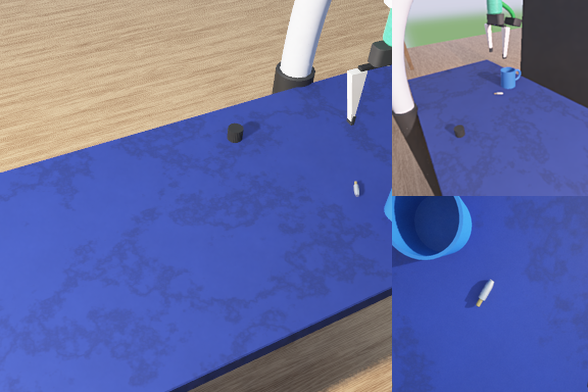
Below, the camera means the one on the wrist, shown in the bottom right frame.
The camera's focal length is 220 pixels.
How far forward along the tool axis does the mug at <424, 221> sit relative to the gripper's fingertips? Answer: 17.1 centimetres
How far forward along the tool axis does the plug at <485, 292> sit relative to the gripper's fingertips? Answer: 16.4 centimetres
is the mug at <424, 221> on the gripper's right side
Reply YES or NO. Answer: NO
